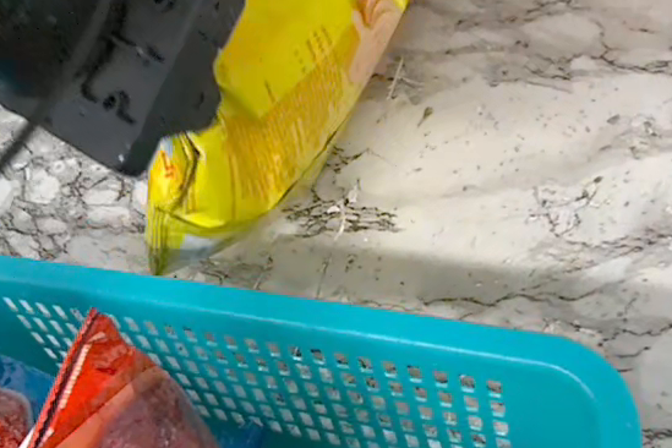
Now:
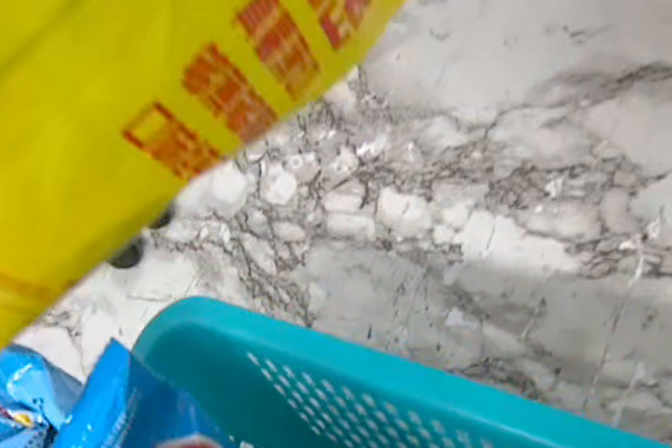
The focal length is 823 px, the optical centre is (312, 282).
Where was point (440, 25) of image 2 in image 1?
hidden
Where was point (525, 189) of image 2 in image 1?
hidden
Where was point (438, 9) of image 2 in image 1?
hidden
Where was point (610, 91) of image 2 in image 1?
hidden
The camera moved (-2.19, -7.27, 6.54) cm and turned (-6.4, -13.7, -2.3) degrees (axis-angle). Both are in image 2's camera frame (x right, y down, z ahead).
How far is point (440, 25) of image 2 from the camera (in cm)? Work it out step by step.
In image 1: hidden, so can't triangulate
Estimated depth ≈ 49.0 cm
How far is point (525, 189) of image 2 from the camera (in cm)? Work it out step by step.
In image 1: hidden, so can't triangulate
Estimated depth ≈ 42.3 cm
